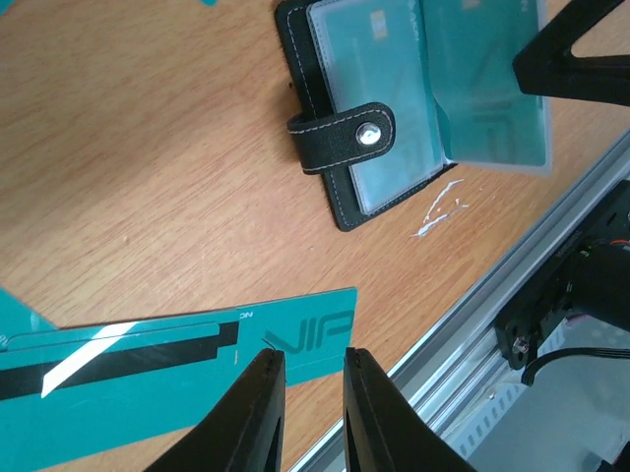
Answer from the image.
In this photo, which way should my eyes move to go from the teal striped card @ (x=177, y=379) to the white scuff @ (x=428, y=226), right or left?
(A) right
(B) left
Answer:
(A) right
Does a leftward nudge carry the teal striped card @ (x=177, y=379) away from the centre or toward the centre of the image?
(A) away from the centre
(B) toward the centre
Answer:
(A) away from the centre
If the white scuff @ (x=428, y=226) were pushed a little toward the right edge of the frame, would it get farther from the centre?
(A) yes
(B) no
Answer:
(A) yes
